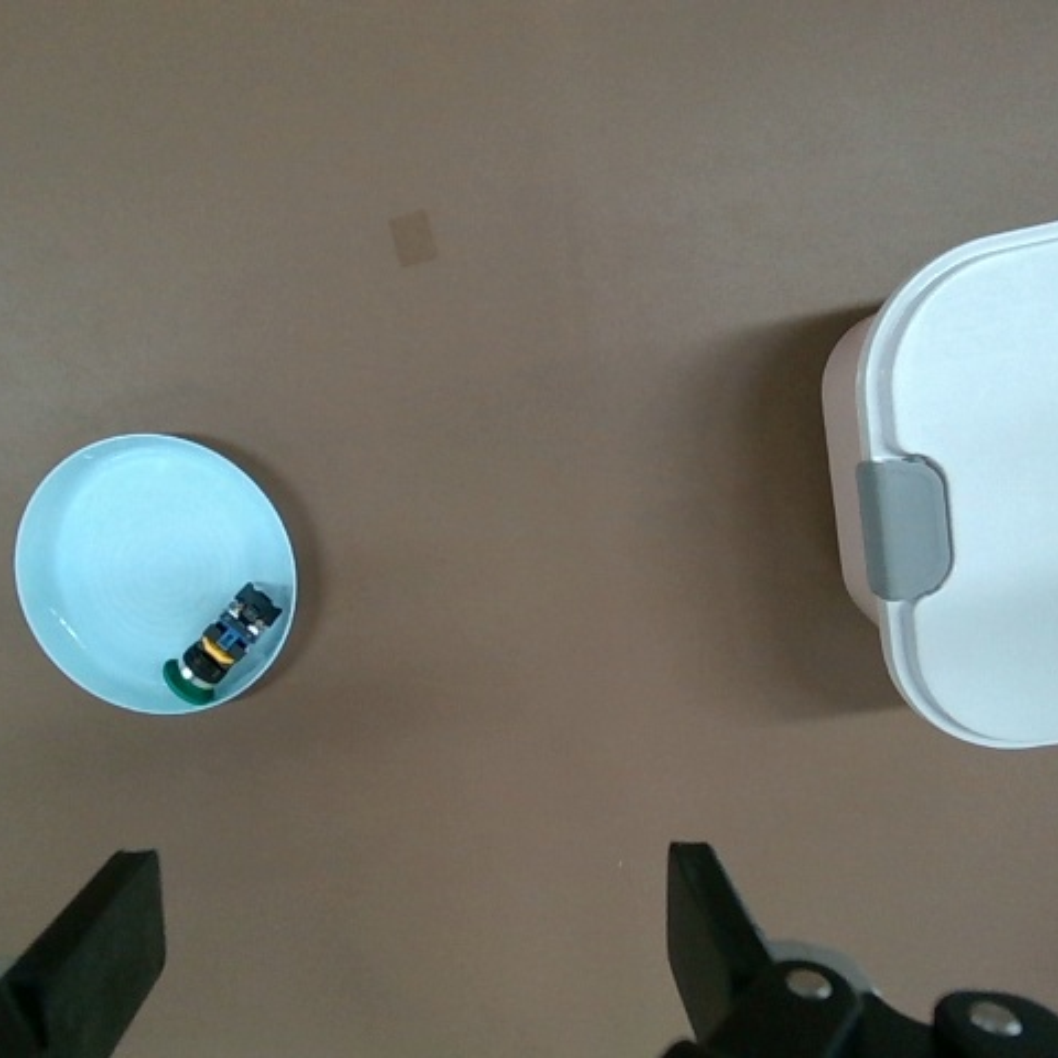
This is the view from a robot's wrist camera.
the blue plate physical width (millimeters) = 187
